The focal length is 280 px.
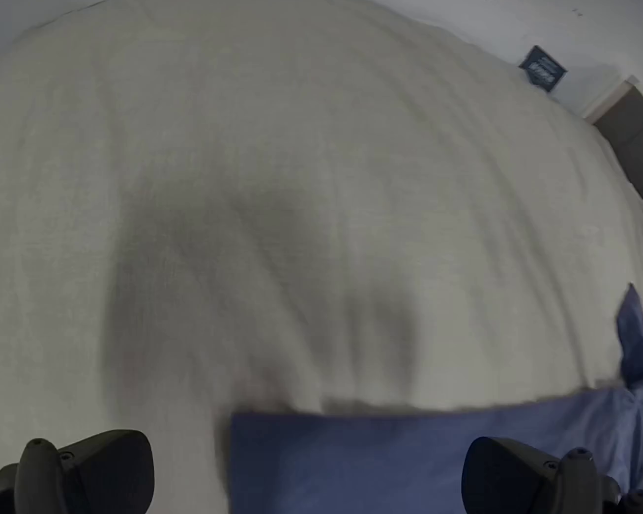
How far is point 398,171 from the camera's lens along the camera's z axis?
0.618 feet

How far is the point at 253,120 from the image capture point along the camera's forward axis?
7.09 inches

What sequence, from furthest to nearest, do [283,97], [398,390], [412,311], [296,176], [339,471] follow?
[283,97] > [296,176] > [412,311] > [398,390] > [339,471]

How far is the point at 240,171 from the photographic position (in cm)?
15.7

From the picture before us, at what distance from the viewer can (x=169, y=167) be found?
5.86 inches

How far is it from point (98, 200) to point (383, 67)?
0.30 m

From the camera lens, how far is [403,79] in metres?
0.27

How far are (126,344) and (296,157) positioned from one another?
0.469ft

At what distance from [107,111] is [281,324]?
21.7 cm

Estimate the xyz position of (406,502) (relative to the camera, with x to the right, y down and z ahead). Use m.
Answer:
(0.046, 0.122, 0.099)

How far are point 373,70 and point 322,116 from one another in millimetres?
123

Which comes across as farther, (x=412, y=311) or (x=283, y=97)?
(x=283, y=97)

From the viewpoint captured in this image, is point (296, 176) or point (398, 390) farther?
point (296, 176)

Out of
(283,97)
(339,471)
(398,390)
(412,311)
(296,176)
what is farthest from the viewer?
(283,97)

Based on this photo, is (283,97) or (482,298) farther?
(283,97)

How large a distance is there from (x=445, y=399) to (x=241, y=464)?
4.33 inches

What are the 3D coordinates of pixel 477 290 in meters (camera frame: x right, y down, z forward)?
(0.101, 0.018, 0.162)

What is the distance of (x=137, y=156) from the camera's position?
148 mm

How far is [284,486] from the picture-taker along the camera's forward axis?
0.09 m

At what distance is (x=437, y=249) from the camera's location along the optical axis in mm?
167

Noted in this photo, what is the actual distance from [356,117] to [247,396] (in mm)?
207

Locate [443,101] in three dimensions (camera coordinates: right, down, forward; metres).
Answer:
(0.133, -0.177, 0.265)

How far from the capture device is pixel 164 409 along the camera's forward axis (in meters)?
0.10
